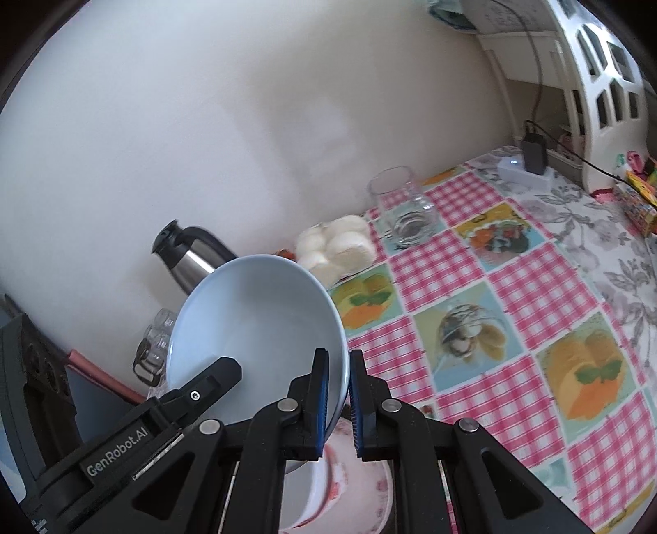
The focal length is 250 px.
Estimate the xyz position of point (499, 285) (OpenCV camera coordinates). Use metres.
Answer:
(0.220, -0.006, 0.283)

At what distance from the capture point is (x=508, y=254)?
0.29 meters

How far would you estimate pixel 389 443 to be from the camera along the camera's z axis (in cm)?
6.2

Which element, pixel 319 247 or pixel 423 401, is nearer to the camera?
pixel 423 401

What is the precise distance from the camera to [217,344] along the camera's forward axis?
0.492 ft

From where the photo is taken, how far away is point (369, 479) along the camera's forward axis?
8.15 inches

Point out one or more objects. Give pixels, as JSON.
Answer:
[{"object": "empty square glass", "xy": [403, 205]}]

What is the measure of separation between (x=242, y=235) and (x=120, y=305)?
2.091ft

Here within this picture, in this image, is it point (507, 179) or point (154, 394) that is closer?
point (507, 179)

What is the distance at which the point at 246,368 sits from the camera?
0.472 ft

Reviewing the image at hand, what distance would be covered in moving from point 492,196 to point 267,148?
0.46m

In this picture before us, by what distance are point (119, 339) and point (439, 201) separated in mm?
1350

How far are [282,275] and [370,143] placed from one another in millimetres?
480

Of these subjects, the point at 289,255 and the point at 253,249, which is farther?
the point at 253,249

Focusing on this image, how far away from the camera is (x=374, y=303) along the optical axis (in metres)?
0.39

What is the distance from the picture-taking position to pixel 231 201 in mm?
542

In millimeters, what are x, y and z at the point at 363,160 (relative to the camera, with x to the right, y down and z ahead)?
(68, -287, 507)

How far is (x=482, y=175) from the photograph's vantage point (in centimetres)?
41.1
